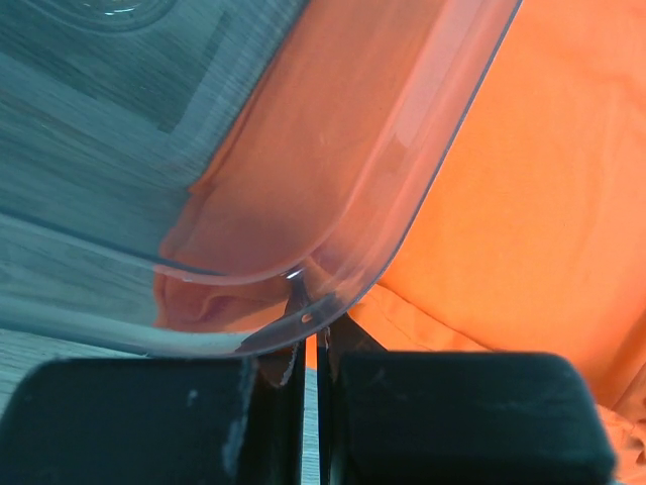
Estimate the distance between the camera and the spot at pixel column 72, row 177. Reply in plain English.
The z-distance from the camera to the spot at pixel column 72, row 177 is 0.135 meters.
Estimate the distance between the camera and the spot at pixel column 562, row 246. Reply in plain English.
The z-distance from the camera to the spot at pixel column 562, row 246 is 0.309 meters.
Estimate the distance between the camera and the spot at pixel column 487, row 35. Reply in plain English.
The z-distance from the camera to the spot at pixel column 487, row 35 is 0.212 meters.
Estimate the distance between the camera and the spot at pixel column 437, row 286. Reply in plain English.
The z-distance from the camera to the spot at pixel column 437, row 286 is 0.242 meters.
